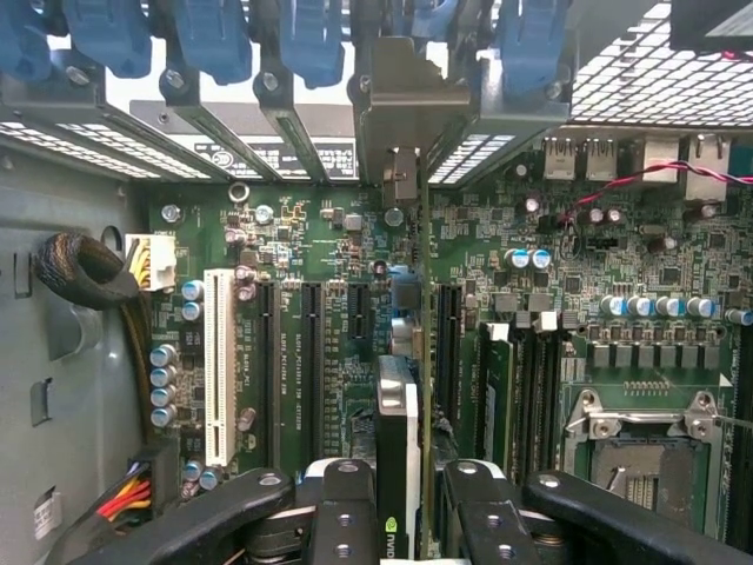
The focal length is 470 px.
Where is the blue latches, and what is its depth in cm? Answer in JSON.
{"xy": [212, 35], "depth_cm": 8.4}
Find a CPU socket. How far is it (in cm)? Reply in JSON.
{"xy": [641, 447], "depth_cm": 21.7}
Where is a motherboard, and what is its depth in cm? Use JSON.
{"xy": [305, 237], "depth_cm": 21.0}
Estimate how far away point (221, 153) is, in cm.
16.5
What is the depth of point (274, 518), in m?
0.09
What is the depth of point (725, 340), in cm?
21.6
